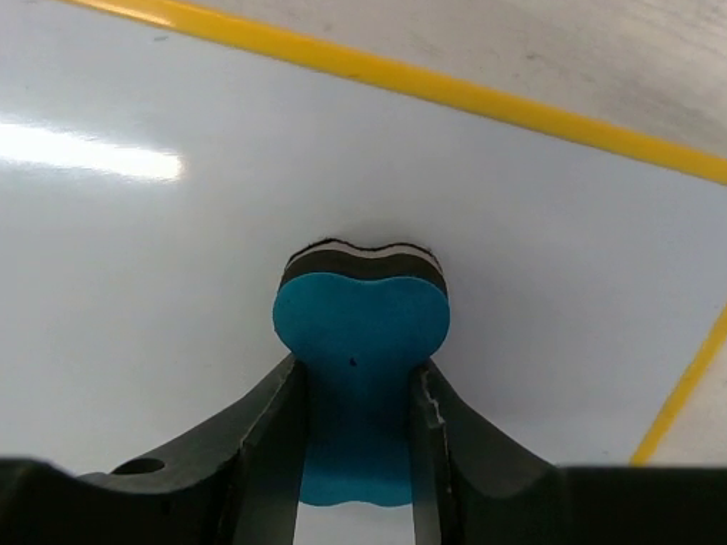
<question>What is the depth value of pixel (129, 340)?</question>
<answer>16.7 cm</answer>
<question>please estimate depth for pixel (379, 348)</question>
<answer>12.5 cm</answer>
<question>i need the depth for pixel (449, 385)</question>
<answer>11.4 cm</answer>
<question>What's the extra depth of pixel (606, 350) beyond pixel (287, 437)?</question>
<answer>6.1 cm</answer>
<question>Work out how far pixel (287, 437) is from pixel (606, 350).</question>
<answer>10.6 cm</answer>
<question>For this image, determine the depth of pixel (713, 338).</question>
<answer>16.2 cm</answer>
<question>Is pixel (717, 403) out past 40 cm from the camera?</question>
<answer>no</answer>
<question>Between pixel (379, 348) and pixel (713, 338), what's the distance?</question>
<answer>10.8 cm</answer>
